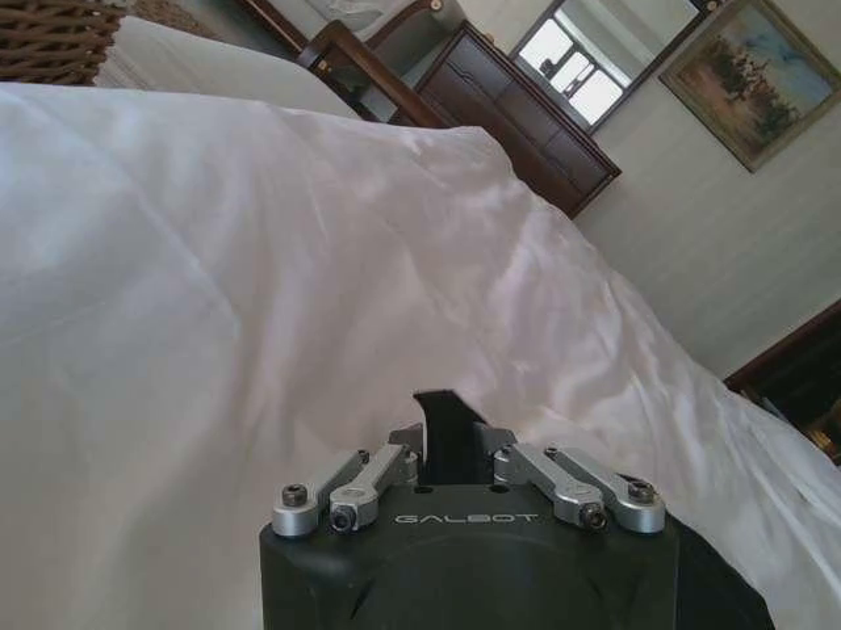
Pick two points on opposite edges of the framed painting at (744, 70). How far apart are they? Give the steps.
True span ≈ 80.2 cm
Endpoints: (704, 29), (803, 130)
Apparent span = sqrt((803 - 704)^2 + (130 - 29)^2) = 141 px
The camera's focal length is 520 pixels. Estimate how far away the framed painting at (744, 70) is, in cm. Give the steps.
Distance = focal length * true span / apparent span = 520 * 80.2 / 141 = 295.8 cm
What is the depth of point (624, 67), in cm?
296.8
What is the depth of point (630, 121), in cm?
308.5
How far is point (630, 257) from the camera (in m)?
3.345
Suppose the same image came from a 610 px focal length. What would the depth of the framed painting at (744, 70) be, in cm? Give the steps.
Distance = focal length * true span / apparent span = 610 * 80.2 / 141 = 347.0 cm
